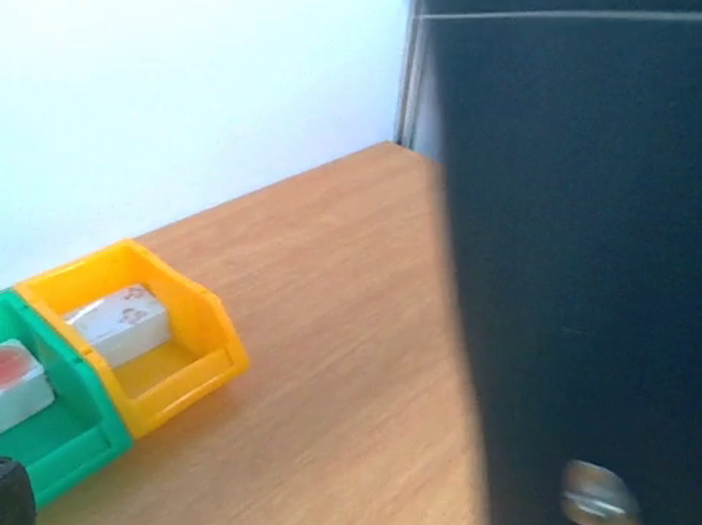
Seen from the wrist camera, the yellow bin at (x=147, y=398) is offset from the fingertips by 123 mm left.
Along where the gripper points, the separation between its tips and the yellow bin at (x=147, y=398) is 294 mm.
